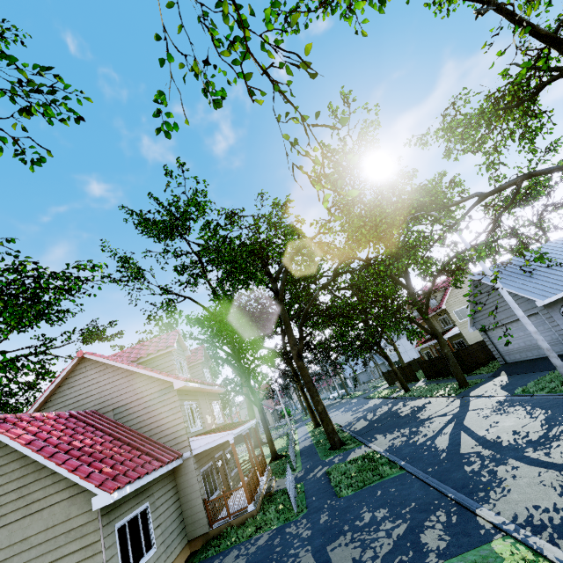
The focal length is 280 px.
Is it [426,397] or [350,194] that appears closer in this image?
[350,194]

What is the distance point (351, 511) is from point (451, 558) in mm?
4157

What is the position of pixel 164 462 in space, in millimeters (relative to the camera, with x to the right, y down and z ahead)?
(-4495, 6919, 10773)

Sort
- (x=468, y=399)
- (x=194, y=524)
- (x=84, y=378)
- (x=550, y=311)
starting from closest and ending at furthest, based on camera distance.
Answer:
(x=194, y=524) < (x=84, y=378) < (x=550, y=311) < (x=468, y=399)

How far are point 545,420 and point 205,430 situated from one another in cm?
1471

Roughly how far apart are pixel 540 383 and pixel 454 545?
1201 centimetres

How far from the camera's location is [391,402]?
27.9m

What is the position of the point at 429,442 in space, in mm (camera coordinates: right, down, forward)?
(6553, 7137, 12445)

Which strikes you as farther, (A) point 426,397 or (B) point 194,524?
(A) point 426,397

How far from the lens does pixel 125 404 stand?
13320 mm

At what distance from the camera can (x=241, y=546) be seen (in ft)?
31.6

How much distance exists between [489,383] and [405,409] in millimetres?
6339

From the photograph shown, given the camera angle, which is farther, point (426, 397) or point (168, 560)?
point (426, 397)

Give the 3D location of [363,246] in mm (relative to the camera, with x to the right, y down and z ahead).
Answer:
(3559, -1503, 12180)

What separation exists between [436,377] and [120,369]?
29.3 meters

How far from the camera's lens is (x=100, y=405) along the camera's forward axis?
13.3 meters

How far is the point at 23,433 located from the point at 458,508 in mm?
12281

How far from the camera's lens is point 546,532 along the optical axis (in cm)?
528

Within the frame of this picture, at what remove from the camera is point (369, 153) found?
52.5 ft

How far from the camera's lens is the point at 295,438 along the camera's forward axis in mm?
30969

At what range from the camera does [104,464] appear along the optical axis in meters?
8.79

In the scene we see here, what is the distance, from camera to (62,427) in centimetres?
986

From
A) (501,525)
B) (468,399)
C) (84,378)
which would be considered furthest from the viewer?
(468,399)
